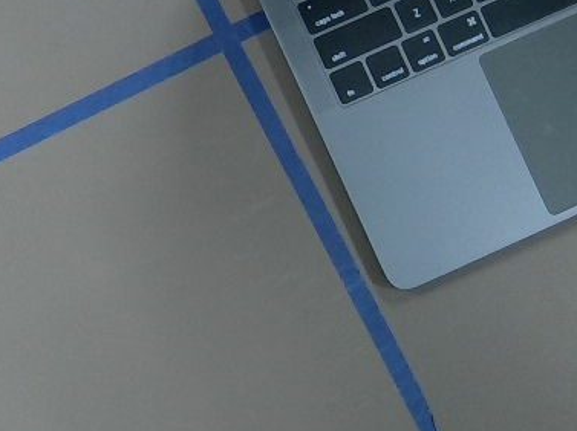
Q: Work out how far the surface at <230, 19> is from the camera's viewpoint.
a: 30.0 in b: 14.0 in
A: b: 14.0 in
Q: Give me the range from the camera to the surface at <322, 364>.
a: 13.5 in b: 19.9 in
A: a: 13.5 in
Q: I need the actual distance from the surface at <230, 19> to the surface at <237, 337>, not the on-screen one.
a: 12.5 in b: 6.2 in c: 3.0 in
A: b: 6.2 in
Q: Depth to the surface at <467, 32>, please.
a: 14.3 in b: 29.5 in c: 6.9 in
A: a: 14.3 in
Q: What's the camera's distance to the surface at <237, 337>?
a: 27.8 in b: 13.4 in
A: b: 13.4 in
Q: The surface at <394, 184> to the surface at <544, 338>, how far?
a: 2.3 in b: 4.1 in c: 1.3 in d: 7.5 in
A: b: 4.1 in
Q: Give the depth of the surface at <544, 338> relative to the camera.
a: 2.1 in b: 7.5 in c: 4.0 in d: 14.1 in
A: d: 14.1 in
